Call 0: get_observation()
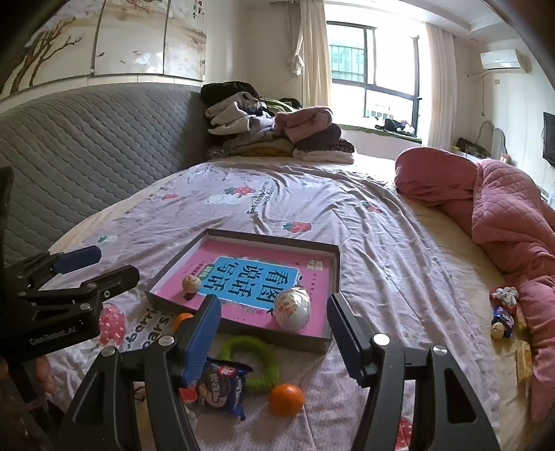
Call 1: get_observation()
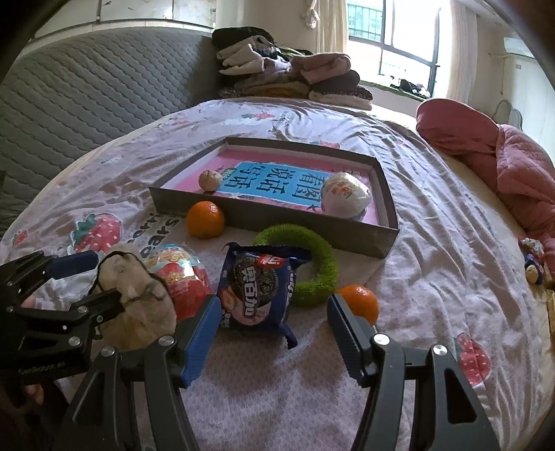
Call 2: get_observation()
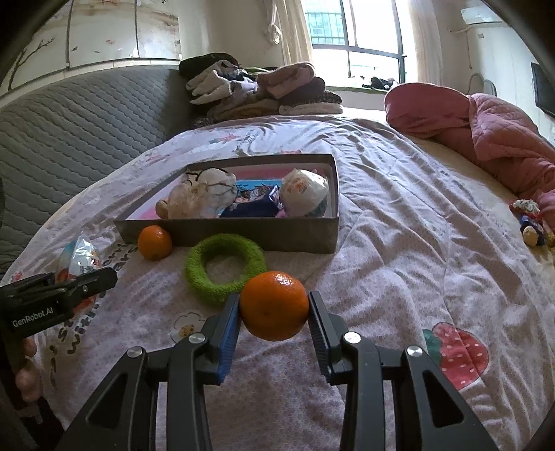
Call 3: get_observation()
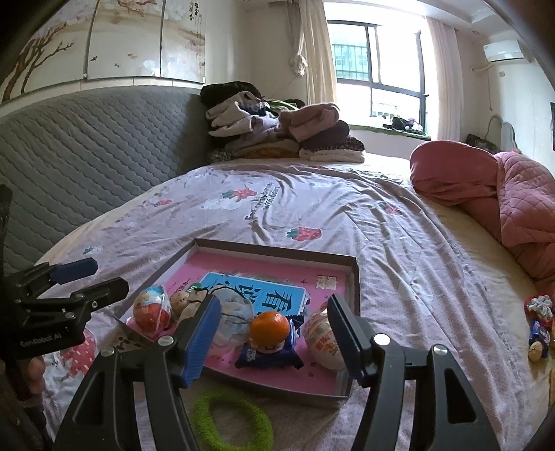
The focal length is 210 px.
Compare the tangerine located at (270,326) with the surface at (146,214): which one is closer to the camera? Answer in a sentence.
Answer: The tangerine located at (270,326) sits closer.
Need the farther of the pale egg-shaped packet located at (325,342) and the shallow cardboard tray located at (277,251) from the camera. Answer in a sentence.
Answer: That would be the shallow cardboard tray.
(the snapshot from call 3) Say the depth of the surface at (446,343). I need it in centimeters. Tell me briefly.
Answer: 18.5 centimetres or so.
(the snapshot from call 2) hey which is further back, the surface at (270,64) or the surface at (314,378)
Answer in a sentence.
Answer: The farther one is the surface at (270,64).
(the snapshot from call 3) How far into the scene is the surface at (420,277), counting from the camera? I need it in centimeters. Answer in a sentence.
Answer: I'd estimate 30.3 centimetres.
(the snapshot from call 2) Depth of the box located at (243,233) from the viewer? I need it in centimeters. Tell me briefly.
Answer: About 20.4 centimetres from the camera.
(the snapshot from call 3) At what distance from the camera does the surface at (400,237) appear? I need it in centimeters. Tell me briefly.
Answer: Around 40.9 centimetres.
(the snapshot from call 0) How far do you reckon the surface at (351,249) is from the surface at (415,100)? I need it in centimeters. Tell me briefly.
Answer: ~363.1 centimetres
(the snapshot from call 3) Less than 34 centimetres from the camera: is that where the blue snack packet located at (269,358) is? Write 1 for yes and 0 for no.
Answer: 1
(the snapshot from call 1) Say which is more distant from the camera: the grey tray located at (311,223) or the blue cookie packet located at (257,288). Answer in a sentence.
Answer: The grey tray, it's more distant.
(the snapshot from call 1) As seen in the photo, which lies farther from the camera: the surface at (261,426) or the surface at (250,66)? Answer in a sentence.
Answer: The surface at (250,66) is the farther one.
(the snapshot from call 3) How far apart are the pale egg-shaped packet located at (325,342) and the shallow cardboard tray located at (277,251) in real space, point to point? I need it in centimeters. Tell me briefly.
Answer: Roughly 20.4 centimetres.
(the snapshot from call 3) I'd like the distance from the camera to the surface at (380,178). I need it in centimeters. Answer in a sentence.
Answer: Its depth is about 69.9 centimetres.
